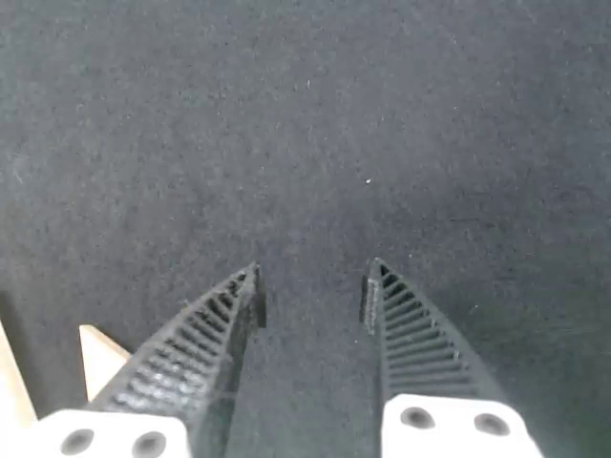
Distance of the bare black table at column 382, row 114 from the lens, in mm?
171 mm.
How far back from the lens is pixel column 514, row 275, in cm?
15.4 cm.
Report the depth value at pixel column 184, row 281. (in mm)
172 mm.
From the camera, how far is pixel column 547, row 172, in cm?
15.8 cm.
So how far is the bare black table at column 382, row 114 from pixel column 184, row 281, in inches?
4.0 in.
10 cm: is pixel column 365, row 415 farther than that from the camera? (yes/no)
Yes.
